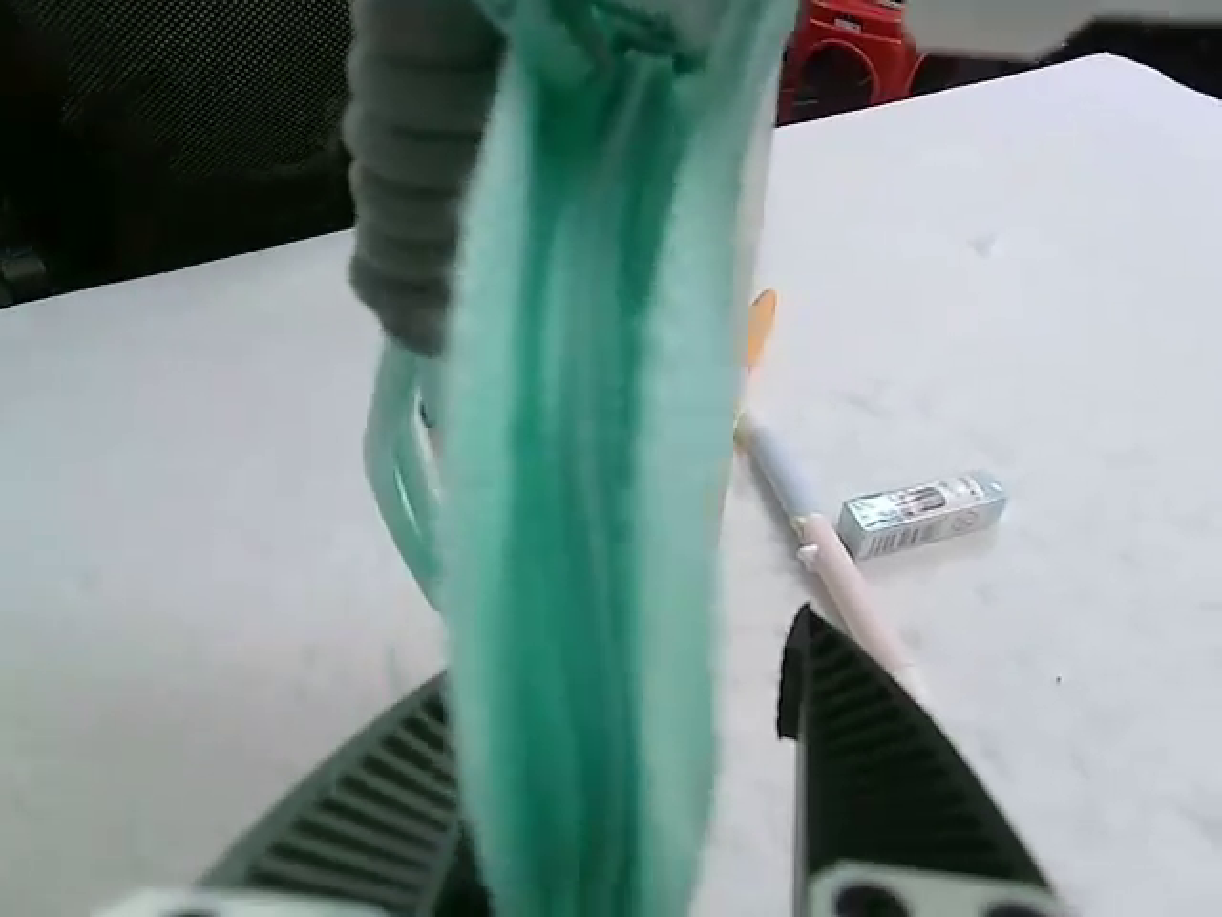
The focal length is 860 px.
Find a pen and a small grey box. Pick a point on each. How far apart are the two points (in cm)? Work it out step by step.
Pen: pixel (812, 526), depth: about 30.7 cm
Small grey box: pixel (921, 512), depth: about 30.5 cm
Difference in the image plane: about 3.8 cm
Depth difference = 30.7 - 30.5 = 0.2 cm
Total distance = sqrt(difference in the image plane^2 + depth difference^2) = sqrt(3.8^2 + 0.2^2) = 3.8 cm
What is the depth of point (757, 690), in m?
0.269
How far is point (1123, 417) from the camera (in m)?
0.360
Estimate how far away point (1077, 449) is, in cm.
34.6
